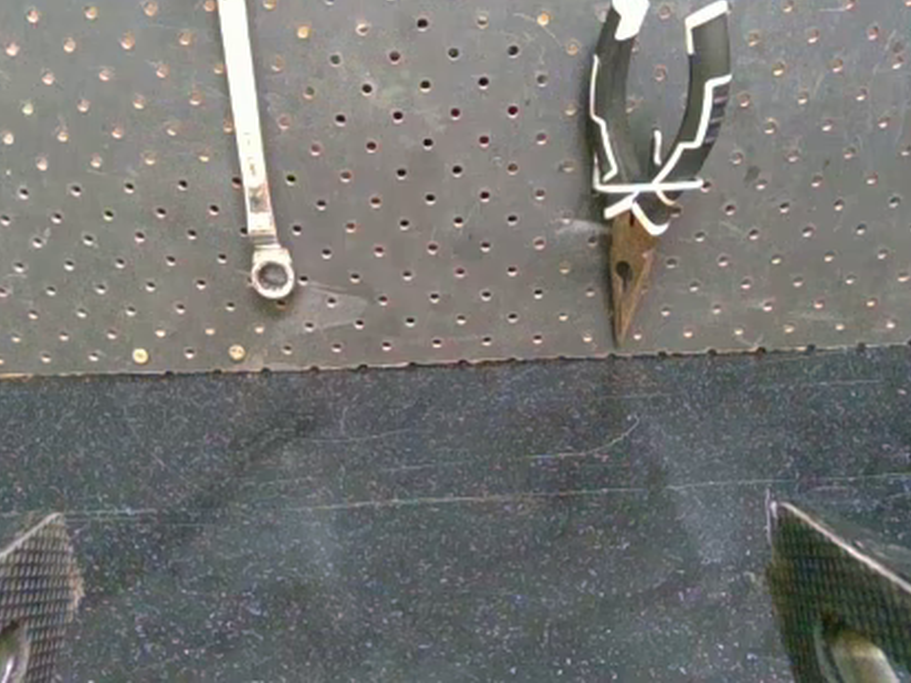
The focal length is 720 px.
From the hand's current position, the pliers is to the right.
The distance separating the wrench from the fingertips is 10.8 in.
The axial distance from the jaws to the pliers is 9.9 in.
